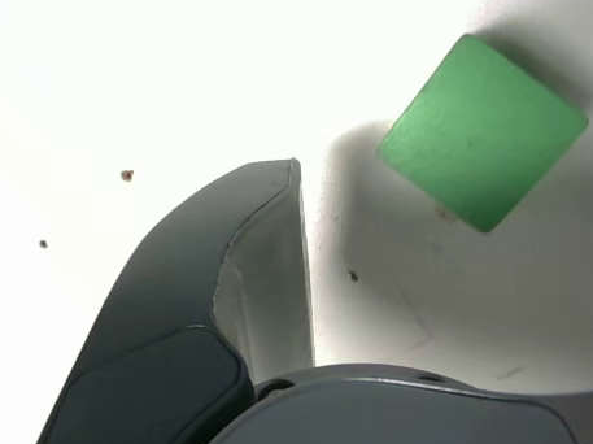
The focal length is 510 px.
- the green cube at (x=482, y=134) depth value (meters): 0.139
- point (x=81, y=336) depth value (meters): 0.240
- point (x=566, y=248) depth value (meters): 0.176
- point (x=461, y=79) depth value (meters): 0.136
